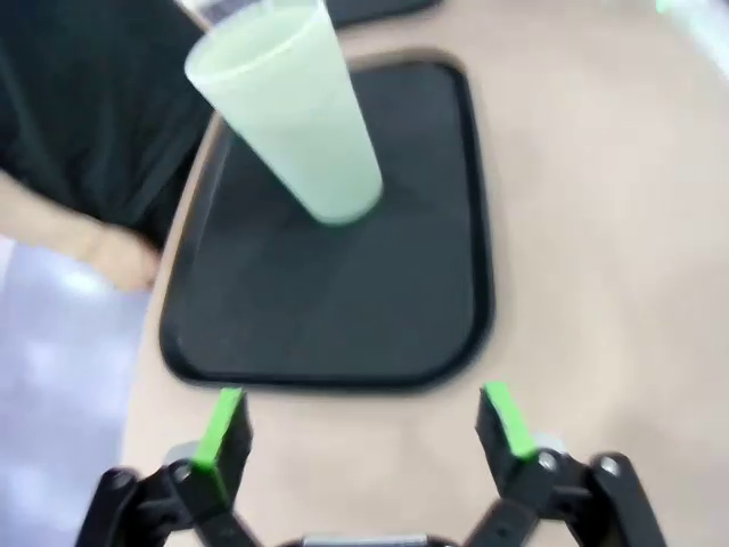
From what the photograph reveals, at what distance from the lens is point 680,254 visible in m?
0.224

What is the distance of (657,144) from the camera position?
0.864ft

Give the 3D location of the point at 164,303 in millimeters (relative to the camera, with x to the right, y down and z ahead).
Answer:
(-171, 20, 326)

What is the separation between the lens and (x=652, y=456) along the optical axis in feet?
0.600

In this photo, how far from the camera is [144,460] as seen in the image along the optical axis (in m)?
0.285

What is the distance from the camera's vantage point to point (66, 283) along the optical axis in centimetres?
170.0

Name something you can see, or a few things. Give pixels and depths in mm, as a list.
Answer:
- tumbler [291, 108]: 213 mm

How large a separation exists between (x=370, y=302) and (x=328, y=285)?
0.117 feet

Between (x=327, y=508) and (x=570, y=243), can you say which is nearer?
(x=327, y=508)

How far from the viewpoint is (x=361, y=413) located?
25.1 cm

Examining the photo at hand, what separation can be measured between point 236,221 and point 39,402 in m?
1.928

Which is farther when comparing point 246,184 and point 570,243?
point 246,184

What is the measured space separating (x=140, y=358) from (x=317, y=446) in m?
0.189

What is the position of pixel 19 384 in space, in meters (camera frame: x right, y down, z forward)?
(-1.805, 0.548, 1.567)

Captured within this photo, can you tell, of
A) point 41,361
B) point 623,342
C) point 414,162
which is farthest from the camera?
point 41,361

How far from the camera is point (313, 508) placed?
234 mm

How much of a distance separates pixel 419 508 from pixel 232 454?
0.152 m

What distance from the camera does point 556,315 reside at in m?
0.238
